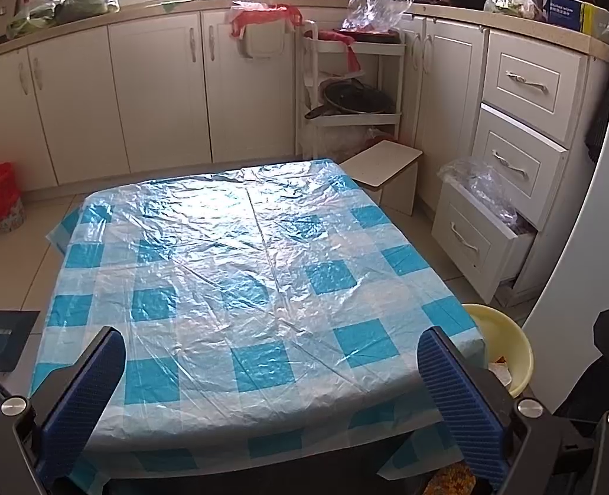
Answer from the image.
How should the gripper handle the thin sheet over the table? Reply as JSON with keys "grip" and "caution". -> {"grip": "pinch a loose edge gently", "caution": "pull slowly so it doesn't tear"}
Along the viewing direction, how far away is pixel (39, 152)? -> Somewhere near 122.3 cm.
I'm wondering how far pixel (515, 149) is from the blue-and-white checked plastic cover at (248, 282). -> 76.0 cm or so.
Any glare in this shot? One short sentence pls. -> Yes, there's bright glare on the shiny table cover, mostly toward its far side.
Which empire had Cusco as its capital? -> The Inca Empire
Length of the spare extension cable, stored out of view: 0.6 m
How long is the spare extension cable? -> 0.6 m
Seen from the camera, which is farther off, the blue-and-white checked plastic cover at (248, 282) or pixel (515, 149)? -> Pixel (515, 149) sits farther back.
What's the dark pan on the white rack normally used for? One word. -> Cooking
